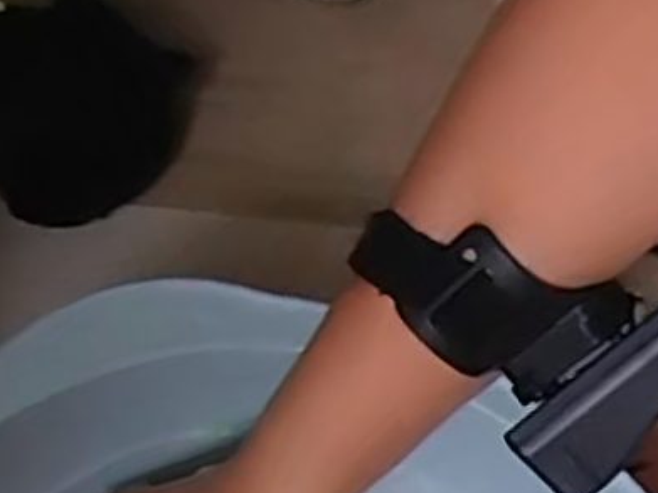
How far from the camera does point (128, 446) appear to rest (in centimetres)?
41.2

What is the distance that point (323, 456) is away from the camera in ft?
1.07

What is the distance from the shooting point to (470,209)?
29.6 cm

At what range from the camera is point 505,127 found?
0.939 feet

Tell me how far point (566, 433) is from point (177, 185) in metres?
0.29

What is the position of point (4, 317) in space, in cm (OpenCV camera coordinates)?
(-15.7, 3.4, 53.3)

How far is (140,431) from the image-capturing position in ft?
1.35

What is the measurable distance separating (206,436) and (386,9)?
0.29 meters

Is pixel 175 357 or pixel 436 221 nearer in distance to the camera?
pixel 436 221

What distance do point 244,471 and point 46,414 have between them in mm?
83

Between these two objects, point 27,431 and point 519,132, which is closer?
point 519,132

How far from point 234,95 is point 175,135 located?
0.132 ft

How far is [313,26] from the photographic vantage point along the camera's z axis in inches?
24.00

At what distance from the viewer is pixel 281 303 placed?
15.41 inches

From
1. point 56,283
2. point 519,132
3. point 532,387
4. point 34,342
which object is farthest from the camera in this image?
point 56,283

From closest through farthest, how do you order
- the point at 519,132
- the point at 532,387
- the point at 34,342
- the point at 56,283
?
the point at 519,132 < the point at 532,387 < the point at 34,342 < the point at 56,283

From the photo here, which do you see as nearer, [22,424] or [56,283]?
[22,424]

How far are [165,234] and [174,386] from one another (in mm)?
164

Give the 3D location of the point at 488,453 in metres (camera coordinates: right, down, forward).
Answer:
(0.059, 0.076, 0.409)

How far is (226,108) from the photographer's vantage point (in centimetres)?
57.8

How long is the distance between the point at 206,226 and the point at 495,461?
20.8 cm

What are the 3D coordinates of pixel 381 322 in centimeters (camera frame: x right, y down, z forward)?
(1.5, 2.1, 31.2)

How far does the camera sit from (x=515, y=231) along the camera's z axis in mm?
293
